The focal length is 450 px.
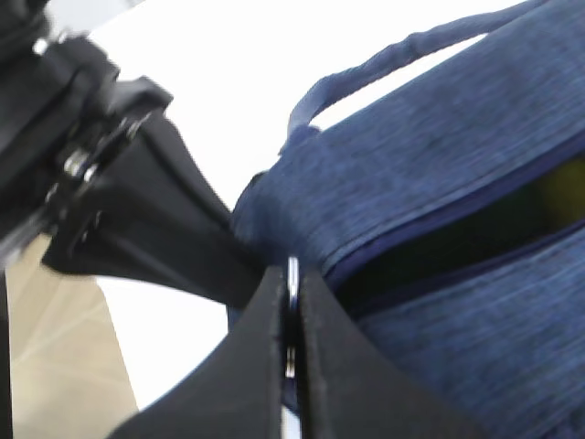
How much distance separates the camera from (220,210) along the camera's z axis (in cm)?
17.8

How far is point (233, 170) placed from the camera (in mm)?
476

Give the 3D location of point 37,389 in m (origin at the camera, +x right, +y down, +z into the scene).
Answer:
(-0.814, 0.591, 1.434)

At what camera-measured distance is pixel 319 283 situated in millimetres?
108

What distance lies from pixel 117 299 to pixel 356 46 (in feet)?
1.252

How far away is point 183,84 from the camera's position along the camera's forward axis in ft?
2.018

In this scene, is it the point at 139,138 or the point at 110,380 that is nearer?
the point at 139,138

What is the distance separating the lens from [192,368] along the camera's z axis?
0.351 metres

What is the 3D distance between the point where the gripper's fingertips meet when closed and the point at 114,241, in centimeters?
8.5

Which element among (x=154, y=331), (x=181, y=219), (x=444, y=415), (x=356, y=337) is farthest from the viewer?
(x=154, y=331)

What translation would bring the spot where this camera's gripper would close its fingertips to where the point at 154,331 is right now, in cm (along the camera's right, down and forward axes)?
(-11.8, 8.4, 26.3)

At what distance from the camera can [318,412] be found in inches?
2.44

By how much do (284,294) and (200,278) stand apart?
0.246 feet

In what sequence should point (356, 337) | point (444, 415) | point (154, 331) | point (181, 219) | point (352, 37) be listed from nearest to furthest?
point (444, 415) < point (356, 337) < point (181, 219) < point (154, 331) < point (352, 37)

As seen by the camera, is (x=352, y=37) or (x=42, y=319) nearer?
(x=352, y=37)

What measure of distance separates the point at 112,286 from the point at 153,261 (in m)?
0.290

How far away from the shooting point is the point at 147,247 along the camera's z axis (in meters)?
0.170

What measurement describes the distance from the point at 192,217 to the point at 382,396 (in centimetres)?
12.1

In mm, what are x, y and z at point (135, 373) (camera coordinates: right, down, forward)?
(-129, 138, 366)

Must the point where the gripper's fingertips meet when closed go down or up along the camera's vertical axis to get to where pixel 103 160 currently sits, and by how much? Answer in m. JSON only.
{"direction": "up", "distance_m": 0.041}

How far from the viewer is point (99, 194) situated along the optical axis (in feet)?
0.522

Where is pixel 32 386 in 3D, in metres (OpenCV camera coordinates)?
(-0.840, 0.588, 1.448)

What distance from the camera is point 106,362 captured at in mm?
1408

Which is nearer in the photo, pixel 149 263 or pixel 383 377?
pixel 383 377

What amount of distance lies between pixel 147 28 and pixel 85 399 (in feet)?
3.712

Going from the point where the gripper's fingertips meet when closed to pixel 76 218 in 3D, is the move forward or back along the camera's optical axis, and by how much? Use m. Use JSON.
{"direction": "forward", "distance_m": 0.041}

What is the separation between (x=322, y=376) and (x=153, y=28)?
78.8cm
